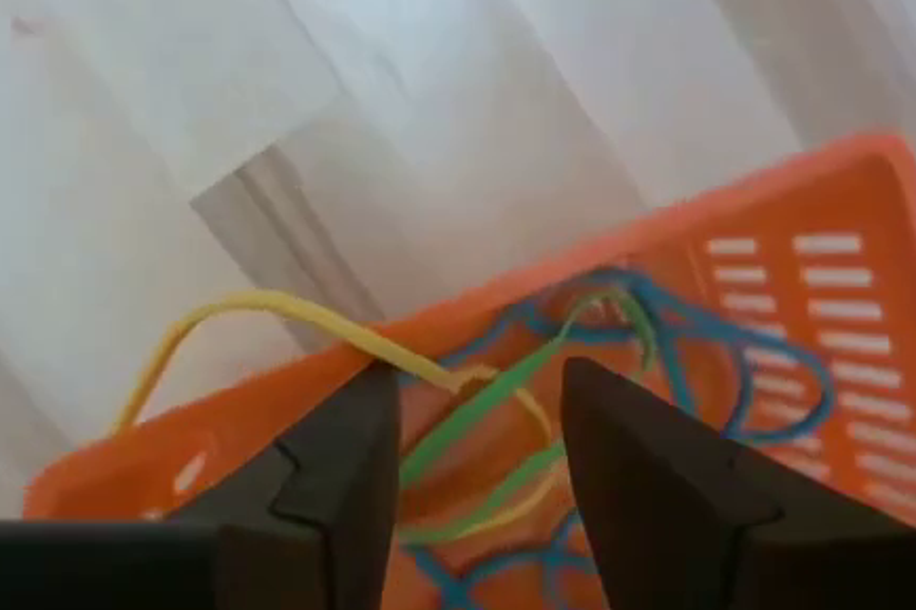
Operator: How far forward must the end effector still travel before its fingertips draw even with the orange bin seen at [895, 444] in centimetres? Leave out the unit.
Robot: 3.0
Operator: Homework: given the wrist camera view, must the robot's hand move up or down to point directly at the orange bin seen at [895, 444]?
Robot: down
Operator: Do we move right or left to line up with the orange bin seen at [895, 444]?
Robot: right
